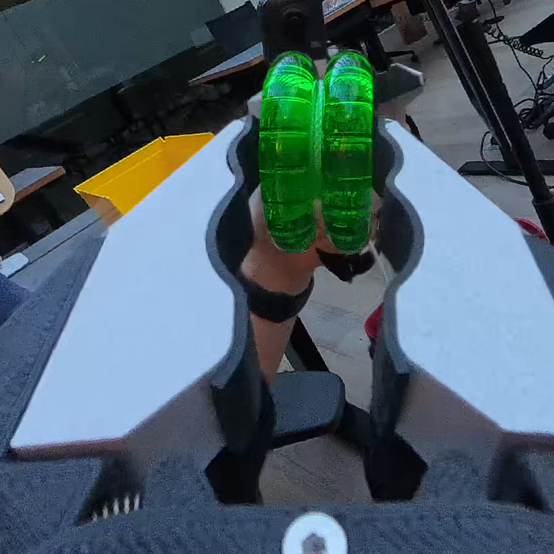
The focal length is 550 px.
### farther from camera: the surface at (172, 368) than the black tripod pole located at (471, 80)?
No

### For the log: distance between the surface at (92, 526) and the black tripod pole located at (471, 80)?
61.4cm

### I want to know how far the yellow bin located at (138, 172) is from the camera.
119.5cm

### Does the surface at (232, 515) sit beyond the 10cm mark from the camera?
No

### How far off is the surface at (166, 149) from whoever took this picture?
119.9cm

### Along the viewing direction, how far away is the surface at (92, 526)?
6.0cm

### Tell me how far into the scene the surface at (281, 204) sits, measured from the camera.
13.7cm

